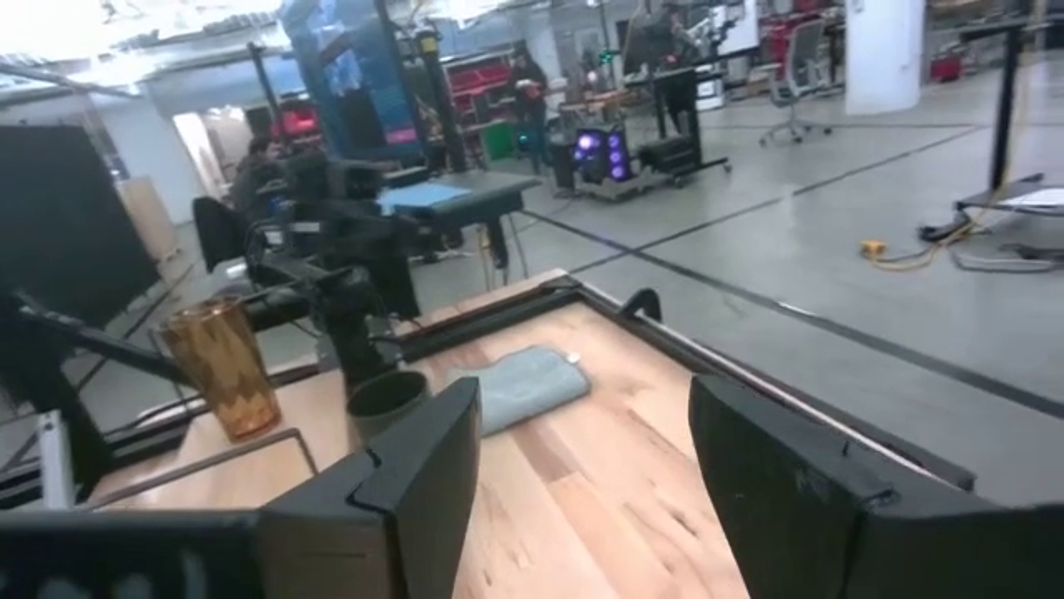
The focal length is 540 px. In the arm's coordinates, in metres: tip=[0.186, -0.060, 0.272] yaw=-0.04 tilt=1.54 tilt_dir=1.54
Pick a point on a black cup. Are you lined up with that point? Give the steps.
Black cup: at (378, 398)
Where the gripper would land if it went straight down: below the image
Error right in the image ≈ -0.191 m
Error up in the image ≈ 0.342 m
Image right, in the arm's axes = (cos(yaw), sin(yaw)) = (cos(-0.04), sin(-0.04)) = (0.999, -0.040)
Image up, in the arm's axes = (-sin(yaw), cos(yaw)) = (0.040, 0.999)
Move = error right * image right + error up * image up = -0.191 * (0.999, -0.040) + 0.342 * (0.040, 0.999) = (-0.177, 0.349) m
Goal = tip + move = (0.186, -0.060) + (-0.177, 0.349) = (0.009, 0.289) m
Distance to move = sqrt((-0.177)^2 + 0.349^2) = 0.391 m
Lined up (within 0.02 m)? 0.391 >= 0.02, so no
